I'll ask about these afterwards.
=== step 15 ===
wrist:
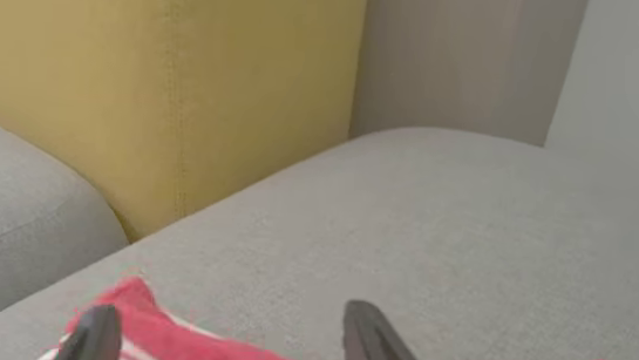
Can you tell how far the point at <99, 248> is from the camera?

50.8 centimetres

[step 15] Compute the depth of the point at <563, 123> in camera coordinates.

87.2 centimetres

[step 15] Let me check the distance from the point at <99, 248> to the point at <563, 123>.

66.2 centimetres

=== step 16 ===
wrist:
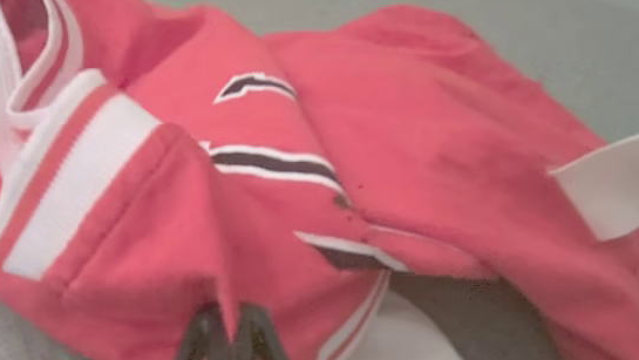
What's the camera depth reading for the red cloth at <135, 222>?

10.0 centimetres

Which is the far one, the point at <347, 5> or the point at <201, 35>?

the point at <347, 5>

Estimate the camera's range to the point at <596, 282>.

13.4 centimetres

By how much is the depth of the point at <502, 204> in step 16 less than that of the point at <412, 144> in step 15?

41.2 centimetres

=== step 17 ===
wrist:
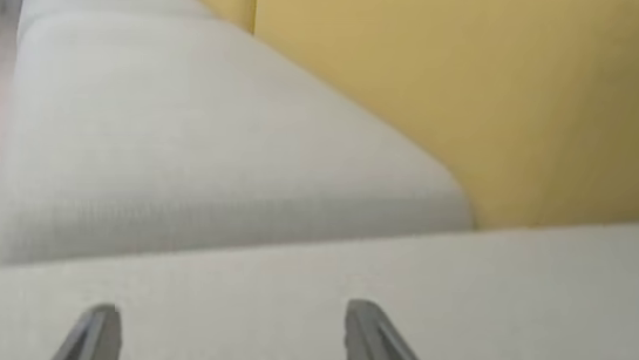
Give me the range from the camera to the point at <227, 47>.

113.9 centimetres

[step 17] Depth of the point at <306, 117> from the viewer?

78.9 centimetres

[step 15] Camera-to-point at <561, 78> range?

83.5 centimetres

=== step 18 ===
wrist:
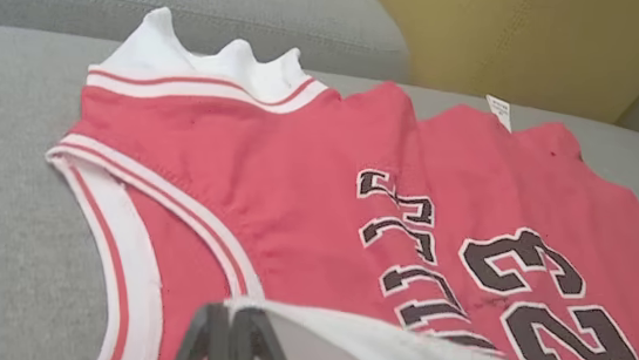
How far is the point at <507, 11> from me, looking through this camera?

71.9 centimetres

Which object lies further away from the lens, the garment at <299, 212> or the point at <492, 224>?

the point at <492, 224>

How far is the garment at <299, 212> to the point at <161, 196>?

6.8 centimetres

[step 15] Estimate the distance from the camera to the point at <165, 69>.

50.0 centimetres

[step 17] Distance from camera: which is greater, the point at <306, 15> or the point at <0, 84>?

the point at <0, 84>

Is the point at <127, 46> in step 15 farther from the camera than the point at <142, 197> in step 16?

yes

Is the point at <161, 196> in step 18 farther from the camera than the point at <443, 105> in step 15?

no

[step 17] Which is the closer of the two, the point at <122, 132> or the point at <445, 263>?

the point at <445, 263>

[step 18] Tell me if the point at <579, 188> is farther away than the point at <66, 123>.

yes

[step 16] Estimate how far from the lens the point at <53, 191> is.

10.1 centimetres

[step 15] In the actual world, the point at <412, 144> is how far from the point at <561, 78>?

38.3 centimetres

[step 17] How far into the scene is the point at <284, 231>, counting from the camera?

60.4 centimetres

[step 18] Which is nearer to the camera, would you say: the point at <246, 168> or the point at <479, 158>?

the point at <246, 168>

